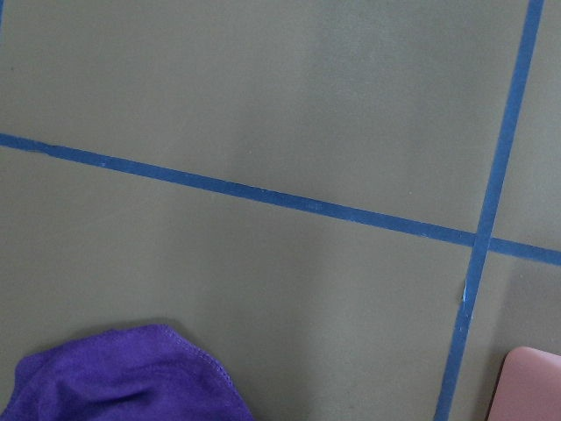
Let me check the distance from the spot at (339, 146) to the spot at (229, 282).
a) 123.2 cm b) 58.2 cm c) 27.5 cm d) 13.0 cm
d) 13.0 cm
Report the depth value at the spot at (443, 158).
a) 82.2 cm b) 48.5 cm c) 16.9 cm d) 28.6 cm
d) 28.6 cm
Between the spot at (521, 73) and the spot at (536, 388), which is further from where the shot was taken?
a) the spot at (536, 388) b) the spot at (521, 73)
b) the spot at (521, 73)
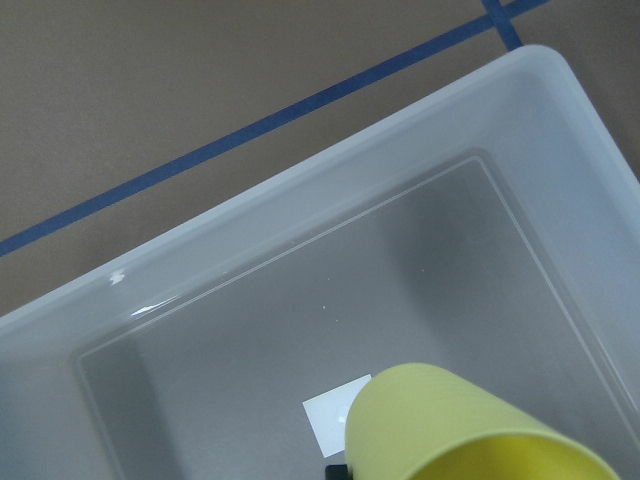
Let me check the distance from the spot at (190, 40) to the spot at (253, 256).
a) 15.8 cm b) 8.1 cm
a) 15.8 cm
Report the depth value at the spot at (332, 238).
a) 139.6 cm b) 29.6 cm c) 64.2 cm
b) 29.6 cm
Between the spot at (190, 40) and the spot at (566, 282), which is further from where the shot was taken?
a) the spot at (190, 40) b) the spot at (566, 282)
a) the spot at (190, 40)
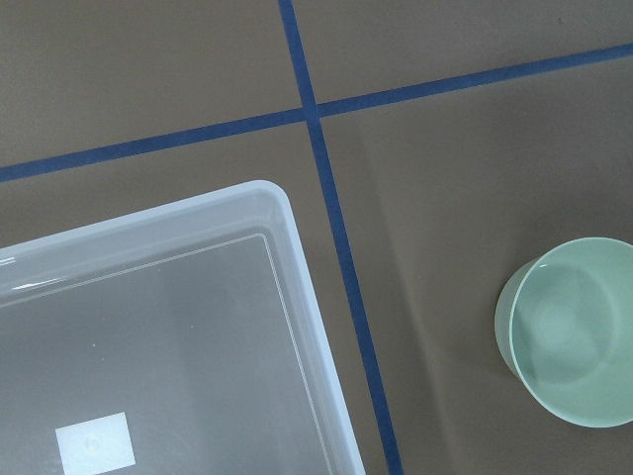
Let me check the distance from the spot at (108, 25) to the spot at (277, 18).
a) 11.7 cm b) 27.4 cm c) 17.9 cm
a) 11.7 cm
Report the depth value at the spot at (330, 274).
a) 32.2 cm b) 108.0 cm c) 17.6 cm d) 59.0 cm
a) 32.2 cm
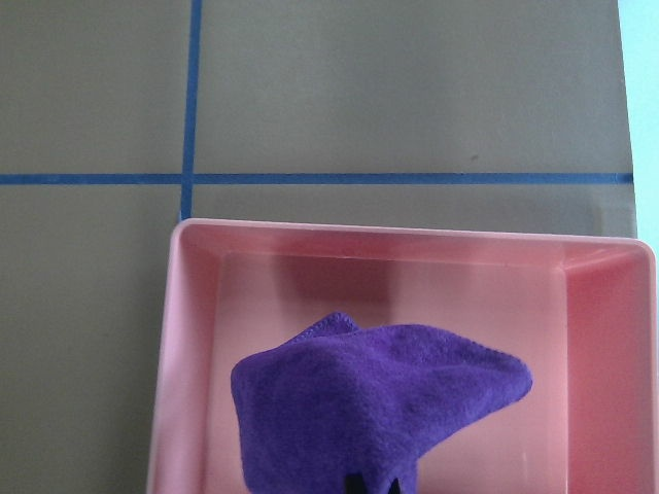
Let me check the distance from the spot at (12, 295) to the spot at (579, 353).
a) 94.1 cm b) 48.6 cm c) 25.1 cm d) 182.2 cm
b) 48.6 cm
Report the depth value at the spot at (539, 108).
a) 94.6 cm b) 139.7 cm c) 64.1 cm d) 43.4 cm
d) 43.4 cm
